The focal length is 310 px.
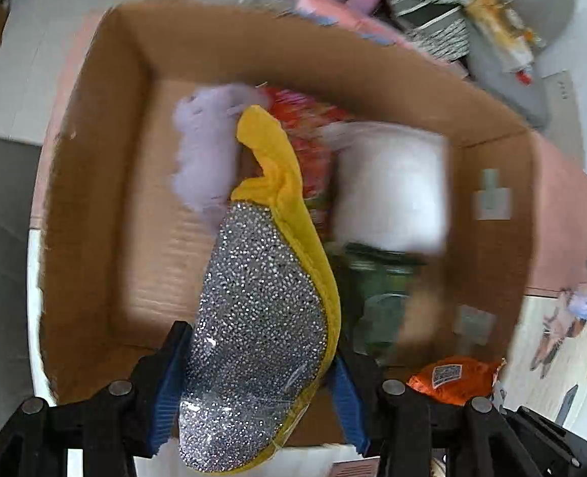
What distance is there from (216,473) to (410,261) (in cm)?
20.5

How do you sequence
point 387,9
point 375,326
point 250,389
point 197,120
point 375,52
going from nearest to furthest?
point 250,389 < point 375,52 < point 197,120 < point 375,326 < point 387,9

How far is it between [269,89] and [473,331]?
0.281 metres

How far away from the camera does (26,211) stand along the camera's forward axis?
0.857 feet

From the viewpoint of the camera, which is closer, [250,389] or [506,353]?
[250,389]

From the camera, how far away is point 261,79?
22.8cm

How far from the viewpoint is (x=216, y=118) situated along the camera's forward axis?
0.665ft

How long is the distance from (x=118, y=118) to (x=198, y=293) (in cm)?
15.5

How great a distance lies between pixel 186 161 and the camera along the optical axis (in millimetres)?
206

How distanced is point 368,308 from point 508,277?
138mm

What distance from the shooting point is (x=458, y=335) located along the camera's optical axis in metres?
0.270

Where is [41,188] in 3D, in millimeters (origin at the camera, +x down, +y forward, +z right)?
(-48, 214, -229)

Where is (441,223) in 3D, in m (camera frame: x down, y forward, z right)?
(-0.012, 0.235, 0.122)

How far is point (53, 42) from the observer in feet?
2.500

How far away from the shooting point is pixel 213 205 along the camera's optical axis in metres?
0.214

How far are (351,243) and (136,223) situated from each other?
0.563 ft

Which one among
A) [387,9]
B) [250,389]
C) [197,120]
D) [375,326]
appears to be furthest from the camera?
[387,9]

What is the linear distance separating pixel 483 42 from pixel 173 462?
3.934ft

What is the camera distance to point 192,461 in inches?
3.15

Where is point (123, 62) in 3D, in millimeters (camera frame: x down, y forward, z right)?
(-125, 167, -114)

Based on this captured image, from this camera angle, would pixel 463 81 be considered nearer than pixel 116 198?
Yes

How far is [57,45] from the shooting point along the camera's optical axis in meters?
0.770

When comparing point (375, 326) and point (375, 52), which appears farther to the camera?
point (375, 326)
